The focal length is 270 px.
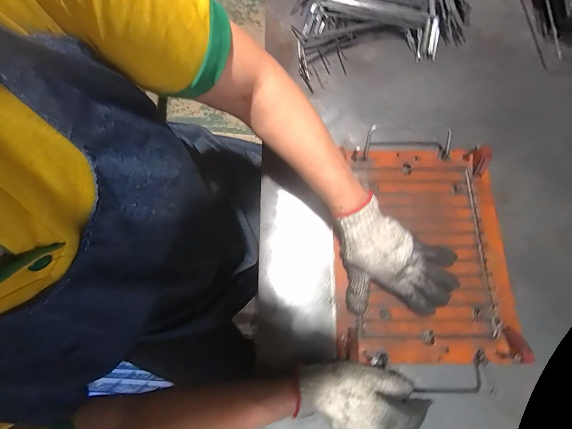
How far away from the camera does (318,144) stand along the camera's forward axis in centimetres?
30.3

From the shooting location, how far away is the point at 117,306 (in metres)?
0.222

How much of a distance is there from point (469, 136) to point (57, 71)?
1.737 feet

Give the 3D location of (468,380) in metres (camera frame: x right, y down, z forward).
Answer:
(0.241, 0.220, 0.356)

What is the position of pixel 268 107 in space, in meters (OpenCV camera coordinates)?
(-0.019, -0.113, 0.284)

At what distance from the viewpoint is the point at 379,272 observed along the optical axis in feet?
1.135

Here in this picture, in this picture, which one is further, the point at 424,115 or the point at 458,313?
the point at 424,115

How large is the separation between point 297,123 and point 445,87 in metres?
0.351

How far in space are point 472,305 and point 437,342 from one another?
0.237 feet

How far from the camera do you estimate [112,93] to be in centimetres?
18.8

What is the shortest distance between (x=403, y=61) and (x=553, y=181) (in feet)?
1.068

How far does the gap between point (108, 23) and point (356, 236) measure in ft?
0.974

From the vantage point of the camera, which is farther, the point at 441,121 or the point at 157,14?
the point at 441,121

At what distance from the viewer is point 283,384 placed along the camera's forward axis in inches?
12.55

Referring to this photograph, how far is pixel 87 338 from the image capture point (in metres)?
0.208

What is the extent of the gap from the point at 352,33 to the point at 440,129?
234 millimetres

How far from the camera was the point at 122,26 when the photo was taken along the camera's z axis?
0.175 metres

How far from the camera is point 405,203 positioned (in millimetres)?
407

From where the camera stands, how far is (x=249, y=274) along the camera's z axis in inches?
22.62

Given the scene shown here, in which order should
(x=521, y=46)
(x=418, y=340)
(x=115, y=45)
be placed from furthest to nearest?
(x=521, y=46) → (x=418, y=340) → (x=115, y=45)

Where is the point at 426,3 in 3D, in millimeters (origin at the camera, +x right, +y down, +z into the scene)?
(248, -373, 477)

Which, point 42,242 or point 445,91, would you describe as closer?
point 42,242

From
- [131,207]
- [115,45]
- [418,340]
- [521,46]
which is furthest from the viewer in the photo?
[521,46]
